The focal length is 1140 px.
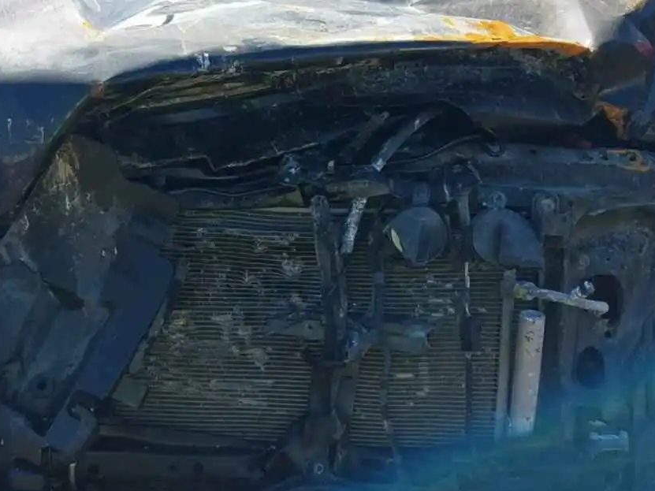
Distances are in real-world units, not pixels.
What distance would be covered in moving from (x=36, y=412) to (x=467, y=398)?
2.55 feet

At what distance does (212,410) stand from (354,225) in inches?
17.2

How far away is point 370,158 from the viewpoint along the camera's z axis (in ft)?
6.69

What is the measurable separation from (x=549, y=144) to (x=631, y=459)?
587 mm

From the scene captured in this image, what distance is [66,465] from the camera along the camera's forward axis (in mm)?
1961

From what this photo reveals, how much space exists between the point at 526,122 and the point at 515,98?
1.9 inches

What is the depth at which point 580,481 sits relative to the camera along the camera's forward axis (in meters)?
2.10

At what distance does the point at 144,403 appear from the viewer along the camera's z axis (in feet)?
6.76

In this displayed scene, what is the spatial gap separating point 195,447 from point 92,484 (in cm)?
19

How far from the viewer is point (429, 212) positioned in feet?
6.36

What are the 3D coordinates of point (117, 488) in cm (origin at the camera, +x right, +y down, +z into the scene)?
(-37, 43, 202)

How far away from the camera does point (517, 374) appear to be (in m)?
2.10

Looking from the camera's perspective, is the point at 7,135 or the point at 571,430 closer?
the point at 7,135

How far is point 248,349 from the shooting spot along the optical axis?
2061mm

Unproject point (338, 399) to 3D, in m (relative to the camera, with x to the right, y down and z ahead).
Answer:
(0.02, 0.27, 2.06)

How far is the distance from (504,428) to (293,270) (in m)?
0.49

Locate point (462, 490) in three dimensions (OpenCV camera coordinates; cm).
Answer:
(23, 43, 205)

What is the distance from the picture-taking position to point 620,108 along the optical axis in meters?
2.11

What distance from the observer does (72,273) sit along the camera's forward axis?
1994mm
